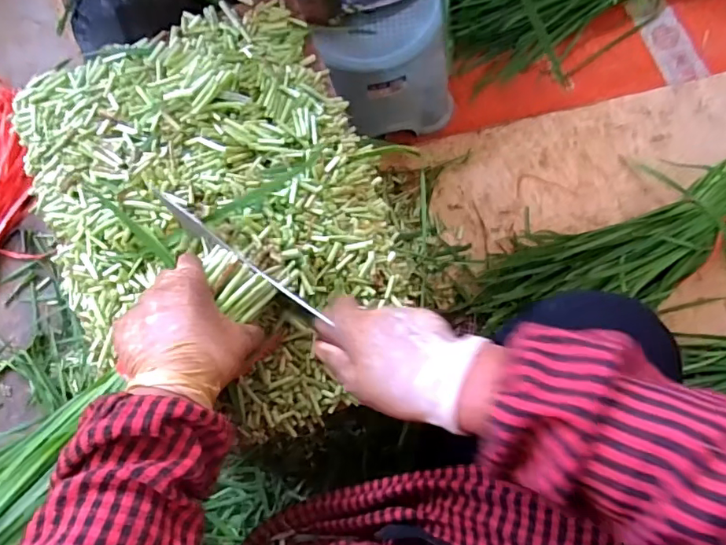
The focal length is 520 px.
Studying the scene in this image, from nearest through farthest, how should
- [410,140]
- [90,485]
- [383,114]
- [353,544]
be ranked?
1. [90,485]
2. [353,544]
3. [383,114]
4. [410,140]

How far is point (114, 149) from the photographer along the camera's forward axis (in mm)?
490

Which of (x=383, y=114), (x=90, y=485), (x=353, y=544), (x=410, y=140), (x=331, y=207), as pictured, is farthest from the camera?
(x=410, y=140)

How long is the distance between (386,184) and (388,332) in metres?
0.489

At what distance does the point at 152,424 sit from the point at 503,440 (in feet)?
0.662

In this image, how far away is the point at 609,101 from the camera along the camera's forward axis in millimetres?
849

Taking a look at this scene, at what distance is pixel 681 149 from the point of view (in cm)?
82.5

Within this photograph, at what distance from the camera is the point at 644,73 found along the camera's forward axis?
86.0 cm

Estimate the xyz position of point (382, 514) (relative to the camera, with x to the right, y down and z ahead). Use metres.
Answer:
(0.017, 0.214, 0.445)

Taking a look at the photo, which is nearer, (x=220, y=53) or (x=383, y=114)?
(x=220, y=53)

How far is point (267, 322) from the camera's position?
468 mm

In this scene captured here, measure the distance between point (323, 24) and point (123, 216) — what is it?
0.380 meters

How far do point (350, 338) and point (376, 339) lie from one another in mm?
21

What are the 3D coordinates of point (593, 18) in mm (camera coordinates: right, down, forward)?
(350, -388, 866)

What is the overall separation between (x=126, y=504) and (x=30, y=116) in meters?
0.438

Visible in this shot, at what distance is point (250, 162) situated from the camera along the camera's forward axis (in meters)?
0.489

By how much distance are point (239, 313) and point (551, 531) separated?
282 millimetres

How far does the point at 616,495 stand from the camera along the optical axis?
276 mm

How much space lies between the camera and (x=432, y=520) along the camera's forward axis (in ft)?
1.365

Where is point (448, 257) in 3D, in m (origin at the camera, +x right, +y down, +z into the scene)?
(0.127, -0.021, 0.803)

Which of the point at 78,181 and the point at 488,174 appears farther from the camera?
the point at 488,174

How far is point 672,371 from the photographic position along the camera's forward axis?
397 millimetres

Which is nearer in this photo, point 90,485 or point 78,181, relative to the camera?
point 90,485
